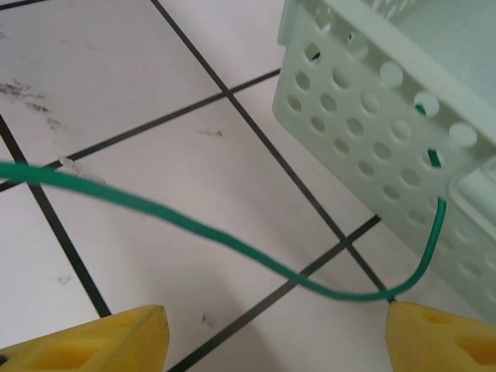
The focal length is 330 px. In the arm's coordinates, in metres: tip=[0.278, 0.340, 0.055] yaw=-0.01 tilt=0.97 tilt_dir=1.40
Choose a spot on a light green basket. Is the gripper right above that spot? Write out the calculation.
Light green basket: pixel (372, 119)
Spot straight below the gripper: (253, 338)
Gap right in the image ≈ 0.036 m
Gap up in the image ≈ 0.071 m
Image right, in the arm's axes = (cos(yaw), sin(yaw)) = (cos(-0.01), sin(-0.01)) = (1.000, -0.010)
Image up, in the arm's axes = (-sin(yaw), cos(yaw)) = (0.010, 1.000)
Move = gap right × image right + gap up × image up = 0.036 × (1.000, -0.010) + 0.071 × (0.010, 1.000) = (0.037, 0.071) m
Goal = tip + move = (0.278, 0.340) + (0.037, 0.071) = (0.315, 0.411) m
Length of the move = √(0.037² + 0.071²) = 0.080 m
Lined up (within 0.02 m)? 0.080 ≥ 0.02, so no
